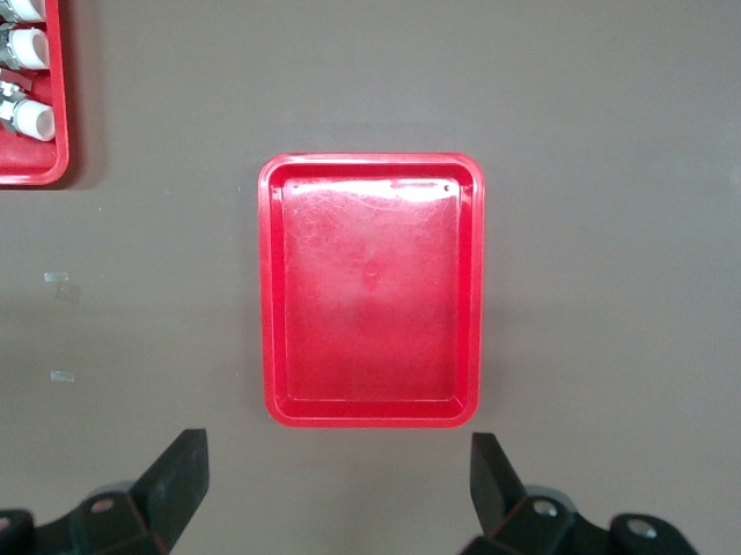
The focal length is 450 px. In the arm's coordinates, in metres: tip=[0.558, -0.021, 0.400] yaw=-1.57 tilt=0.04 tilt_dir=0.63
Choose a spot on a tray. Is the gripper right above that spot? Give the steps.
Tray: at (372, 289)
Spot straight below the gripper: (369, 300)
Gap right in the picture ≈ 0.003 m
Gap up in the picture ≈ 0.013 m
Picture right, in the arm's axes = (cos(yaw), sin(yaw)) = (cos(-1.57), sin(-1.57)) = (0.001, -1.000)
Picture up, in the arm's axes = (-sin(yaw), cos(yaw)) = (1.000, 0.001)
Move = gap right × picture right + gap up × picture up = 0.003 × (0.001, -1.000) + 0.013 × (1.000, 0.001) = (0.013, -0.003) m
Goal = tip + move = (0.558, -0.021) + (0.013, -0.003) = (0.571, -0.024) m
Length of the move = √(0.013² + (-0.003)²) = 0.013 m
Lined up (within 0.02 m)? 0.013 < 0.02, so yes
